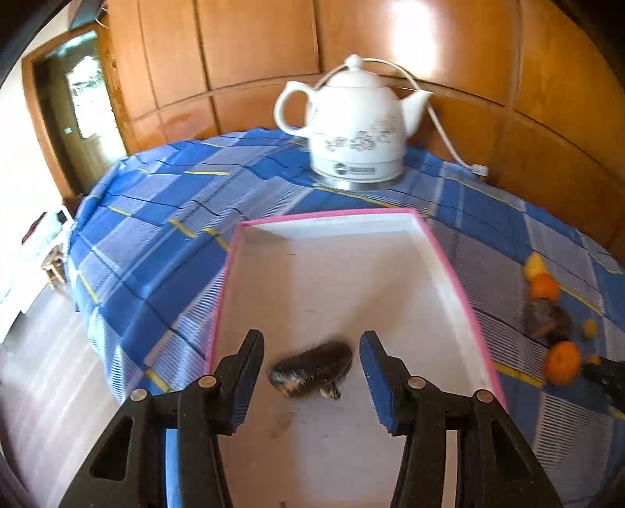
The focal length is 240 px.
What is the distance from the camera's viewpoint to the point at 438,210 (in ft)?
0.918

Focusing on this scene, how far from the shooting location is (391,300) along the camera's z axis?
0.195 metres

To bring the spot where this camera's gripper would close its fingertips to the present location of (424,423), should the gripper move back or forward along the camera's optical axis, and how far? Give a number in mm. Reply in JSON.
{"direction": "back", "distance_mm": 77}

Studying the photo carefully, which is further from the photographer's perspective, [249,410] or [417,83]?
[417,83]

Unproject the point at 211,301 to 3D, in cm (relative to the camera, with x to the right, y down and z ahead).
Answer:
(-9.2, 2.6, 21.0)

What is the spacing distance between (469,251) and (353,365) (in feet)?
0.611

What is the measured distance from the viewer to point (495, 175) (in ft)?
1.127

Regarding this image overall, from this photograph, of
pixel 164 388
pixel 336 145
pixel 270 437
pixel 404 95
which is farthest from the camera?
pixel 404 95

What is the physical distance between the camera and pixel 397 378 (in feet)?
0.248

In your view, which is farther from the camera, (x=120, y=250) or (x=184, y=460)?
(x=120, y=250)

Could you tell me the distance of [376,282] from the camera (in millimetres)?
209

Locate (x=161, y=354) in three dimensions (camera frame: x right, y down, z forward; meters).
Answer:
(-0.133, 0.073, 0.175)

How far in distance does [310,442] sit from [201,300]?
158 millimetres

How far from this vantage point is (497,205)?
0.292m

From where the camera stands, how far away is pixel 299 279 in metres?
0.219

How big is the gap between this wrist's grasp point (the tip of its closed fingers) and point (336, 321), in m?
0.060

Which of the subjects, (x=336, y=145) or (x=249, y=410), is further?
(x=336, y=145)

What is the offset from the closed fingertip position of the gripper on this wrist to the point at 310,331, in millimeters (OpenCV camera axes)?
(0, 10, 52)

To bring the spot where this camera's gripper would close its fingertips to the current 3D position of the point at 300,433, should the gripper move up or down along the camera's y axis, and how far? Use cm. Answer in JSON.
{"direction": "down", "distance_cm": 7.0}

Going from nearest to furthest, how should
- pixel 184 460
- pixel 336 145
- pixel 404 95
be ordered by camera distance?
1. pixel 184 460
2. pixel 336 145
3. pixel 404 95

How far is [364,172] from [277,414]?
30.0cm

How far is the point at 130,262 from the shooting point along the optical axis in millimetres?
248

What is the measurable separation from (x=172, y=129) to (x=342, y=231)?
0.914m

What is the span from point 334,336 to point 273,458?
102 mm

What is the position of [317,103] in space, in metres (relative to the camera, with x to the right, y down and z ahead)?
(0.009, -0.234, 0.271)

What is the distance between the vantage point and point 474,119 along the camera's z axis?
0.976 feet

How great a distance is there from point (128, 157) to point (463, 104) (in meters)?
0.888
